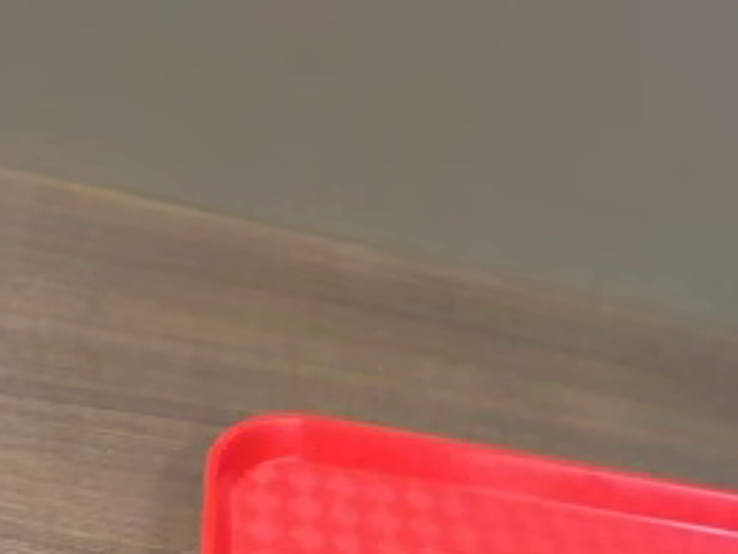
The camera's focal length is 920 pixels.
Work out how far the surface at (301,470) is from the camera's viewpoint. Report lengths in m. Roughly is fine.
0.39 m.
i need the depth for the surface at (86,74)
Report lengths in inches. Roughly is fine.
22 in.
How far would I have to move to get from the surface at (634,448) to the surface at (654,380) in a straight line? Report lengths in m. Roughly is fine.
0.09 m.
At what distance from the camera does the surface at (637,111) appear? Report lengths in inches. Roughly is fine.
24 in.
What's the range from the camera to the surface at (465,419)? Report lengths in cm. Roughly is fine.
47 cm.
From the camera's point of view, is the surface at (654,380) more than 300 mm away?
Yes.
